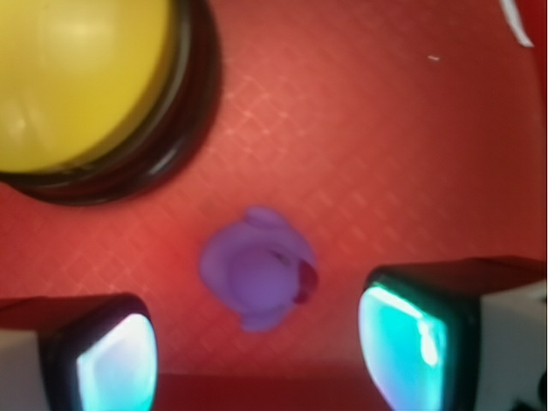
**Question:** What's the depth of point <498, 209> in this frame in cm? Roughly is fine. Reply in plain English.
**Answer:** 9 cm, roughly.

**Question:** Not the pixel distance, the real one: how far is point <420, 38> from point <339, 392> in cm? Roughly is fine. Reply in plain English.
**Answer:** Roughly 12 cm in a straight line.

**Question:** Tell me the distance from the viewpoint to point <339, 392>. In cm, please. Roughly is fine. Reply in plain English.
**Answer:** Around 9 cm.

